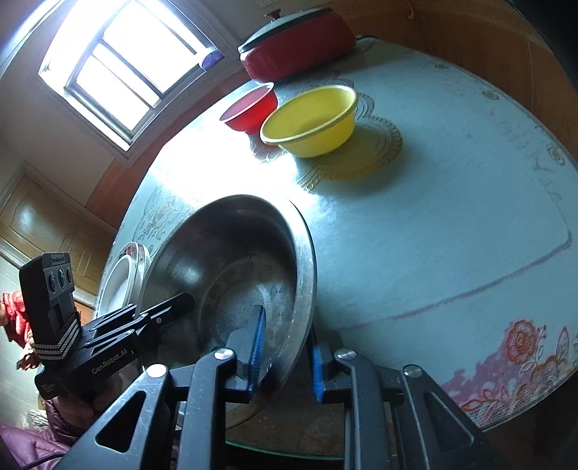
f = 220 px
* **the surface at (461, 172) camera range (centimeters):** 13
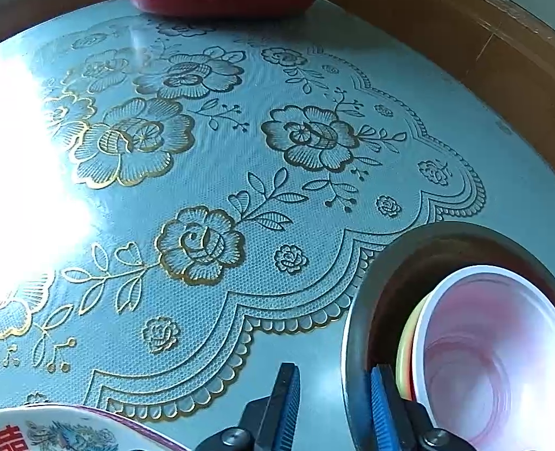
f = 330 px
* **the surface at (267, 120) camera range (centimeters):** 30
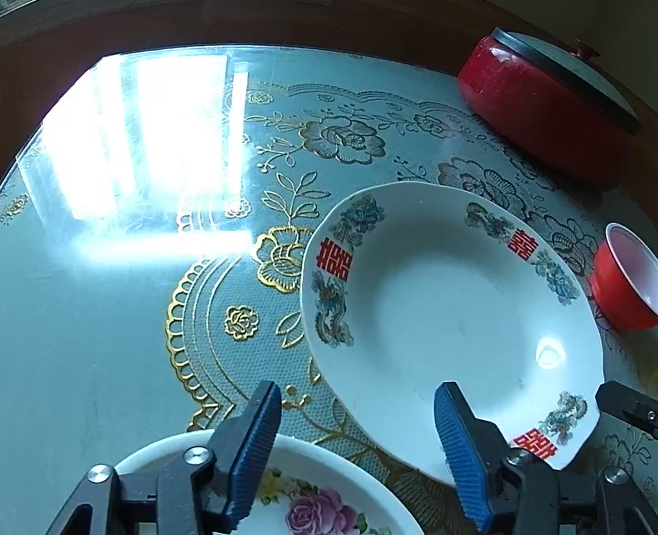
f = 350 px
* **the surface at (372, 339) camera range (centimeters):** 19
